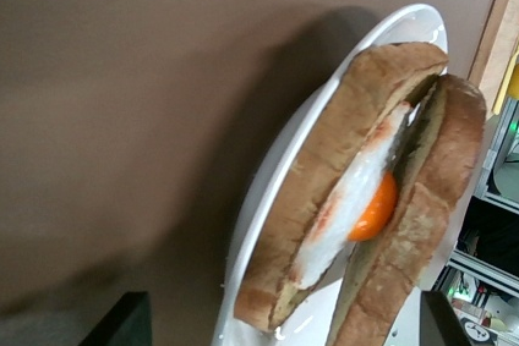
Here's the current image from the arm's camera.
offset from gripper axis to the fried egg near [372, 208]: 32mm to the right and 28mm up
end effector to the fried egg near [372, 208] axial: 21mm
